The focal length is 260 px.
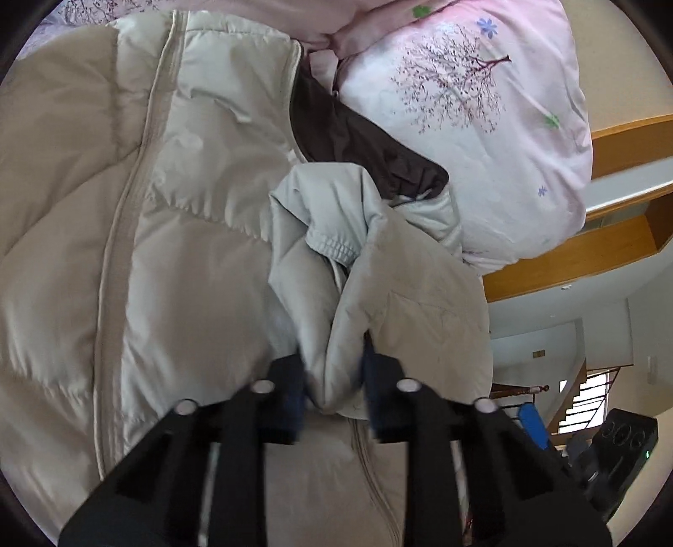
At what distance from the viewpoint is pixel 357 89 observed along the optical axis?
210 mm

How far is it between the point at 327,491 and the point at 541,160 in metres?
0.400

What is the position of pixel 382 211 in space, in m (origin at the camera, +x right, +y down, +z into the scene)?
(0.024, -0.032, 0.128)

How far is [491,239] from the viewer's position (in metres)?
0.351

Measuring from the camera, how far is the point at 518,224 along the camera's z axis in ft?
1.029

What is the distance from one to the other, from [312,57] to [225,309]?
23.4 cm

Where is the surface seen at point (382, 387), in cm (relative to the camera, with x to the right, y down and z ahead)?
(1.7, 3.9, 8.2)

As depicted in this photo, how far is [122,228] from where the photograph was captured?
0.081 m

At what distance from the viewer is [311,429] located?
0.116 metres

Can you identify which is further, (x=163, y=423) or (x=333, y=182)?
(x=333, y=182)

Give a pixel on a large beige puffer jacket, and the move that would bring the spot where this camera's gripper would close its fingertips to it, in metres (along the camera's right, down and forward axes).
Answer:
(176, 210), offset (-0.073, -0.065, -0.029)

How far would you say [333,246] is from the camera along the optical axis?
0.129 meters

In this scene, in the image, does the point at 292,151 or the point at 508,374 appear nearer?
the point at 292,151

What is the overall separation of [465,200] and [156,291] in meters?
0.328

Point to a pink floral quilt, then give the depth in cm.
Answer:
(463,104), 19.7 cm

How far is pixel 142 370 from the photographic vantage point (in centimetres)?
7.1

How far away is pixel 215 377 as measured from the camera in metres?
0.094

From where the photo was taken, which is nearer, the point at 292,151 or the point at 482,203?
the point at 292,151

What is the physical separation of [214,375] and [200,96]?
5.88 inches
